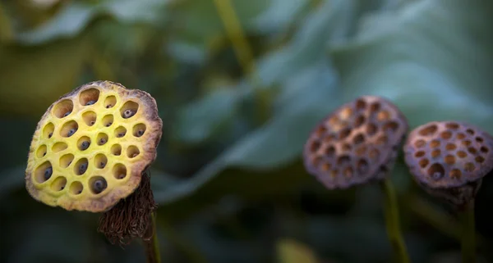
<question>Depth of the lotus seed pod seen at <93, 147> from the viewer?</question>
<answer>0.60 m</answer>
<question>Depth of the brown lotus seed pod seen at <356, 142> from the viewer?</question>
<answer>0.75 m</answer>
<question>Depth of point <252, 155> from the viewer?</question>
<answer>0.98 m</answer>
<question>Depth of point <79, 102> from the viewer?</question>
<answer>0.62 m</answer>
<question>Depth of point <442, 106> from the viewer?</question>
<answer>0.87 m</answer>
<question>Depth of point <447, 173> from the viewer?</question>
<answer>0.68 m</answer>
